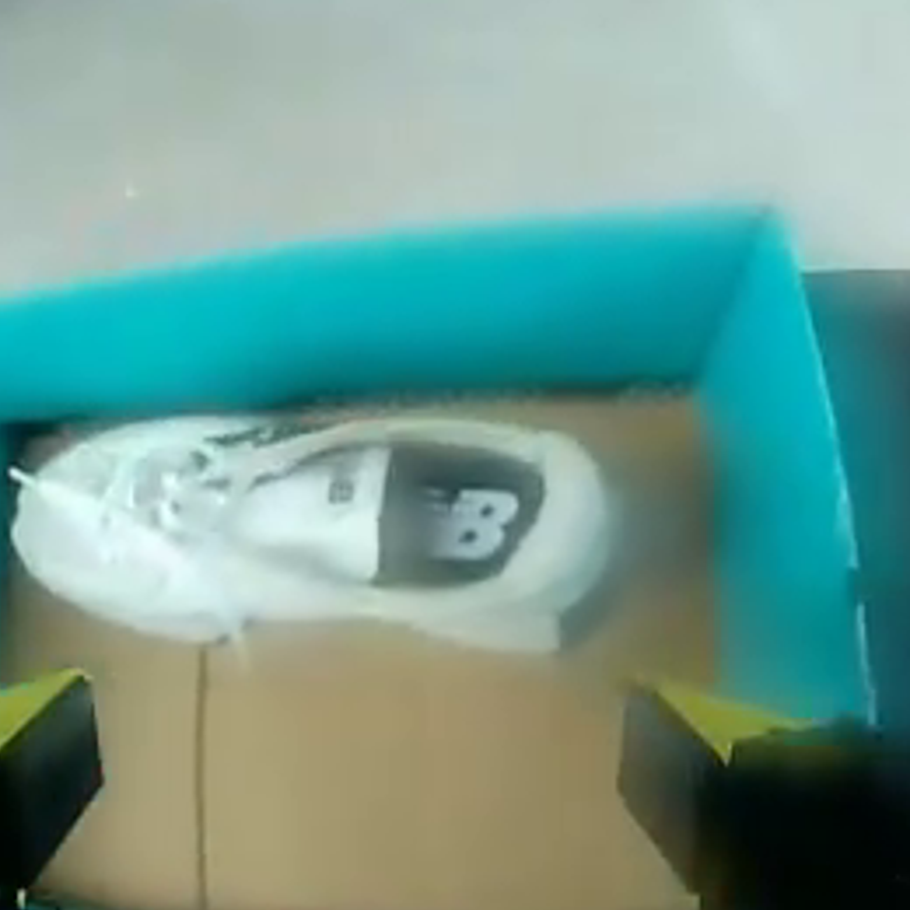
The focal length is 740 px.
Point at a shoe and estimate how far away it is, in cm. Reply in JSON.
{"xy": [194, 530], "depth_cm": 28.1}
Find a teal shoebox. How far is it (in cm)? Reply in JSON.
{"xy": [684, 295], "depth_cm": 25.3}
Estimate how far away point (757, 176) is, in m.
1.193
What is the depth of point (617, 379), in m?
0.327
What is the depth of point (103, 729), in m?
0.350
